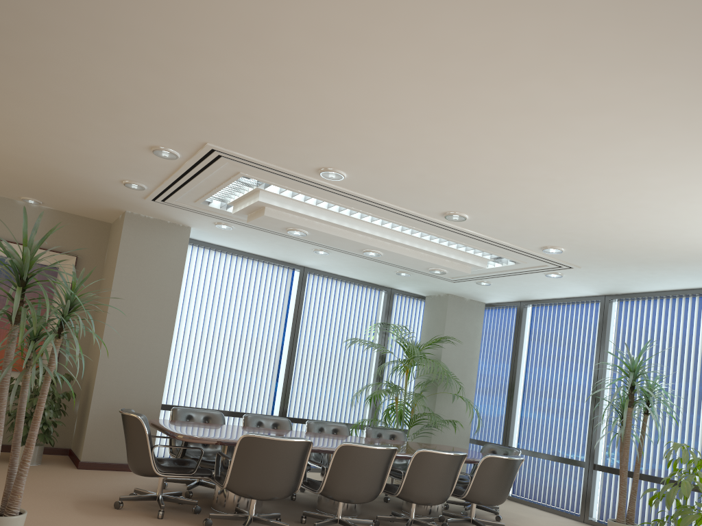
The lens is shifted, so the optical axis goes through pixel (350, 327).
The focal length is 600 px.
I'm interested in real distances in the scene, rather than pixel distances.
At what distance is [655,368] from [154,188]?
628 centimetres

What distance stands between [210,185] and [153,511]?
3.04 meters

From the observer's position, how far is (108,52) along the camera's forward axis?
3.49 meters

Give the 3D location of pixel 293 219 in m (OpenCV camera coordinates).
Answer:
(-0.57, -1.07, 5.99)

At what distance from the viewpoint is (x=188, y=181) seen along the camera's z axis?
568cm

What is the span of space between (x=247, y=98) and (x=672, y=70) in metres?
2.40

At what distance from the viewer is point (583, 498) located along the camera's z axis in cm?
797

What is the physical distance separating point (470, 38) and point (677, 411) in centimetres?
600

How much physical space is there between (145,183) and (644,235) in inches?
187

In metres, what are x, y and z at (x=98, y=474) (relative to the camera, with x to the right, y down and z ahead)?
(-2.81, 1.64, 6.72)

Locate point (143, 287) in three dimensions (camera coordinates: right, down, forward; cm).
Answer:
(-249, -47, 726)

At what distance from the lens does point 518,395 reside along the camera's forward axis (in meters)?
9.35

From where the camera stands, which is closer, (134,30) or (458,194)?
(134,30)

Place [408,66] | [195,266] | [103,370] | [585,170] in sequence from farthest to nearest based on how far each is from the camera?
[195,266]
[103,370]
[585,170]
[408,66]

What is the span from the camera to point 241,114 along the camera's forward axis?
13.4ft

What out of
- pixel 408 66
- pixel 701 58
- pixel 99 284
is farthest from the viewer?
pixel 99 284

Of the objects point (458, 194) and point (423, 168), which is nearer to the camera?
point (423, 168)

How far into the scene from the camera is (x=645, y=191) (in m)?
4.44

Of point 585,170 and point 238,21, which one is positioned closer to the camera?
point 238,21

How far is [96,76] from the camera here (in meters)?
3.81

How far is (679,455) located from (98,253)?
25.0ft

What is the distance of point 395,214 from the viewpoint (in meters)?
5.81

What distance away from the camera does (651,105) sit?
3262 millimetres
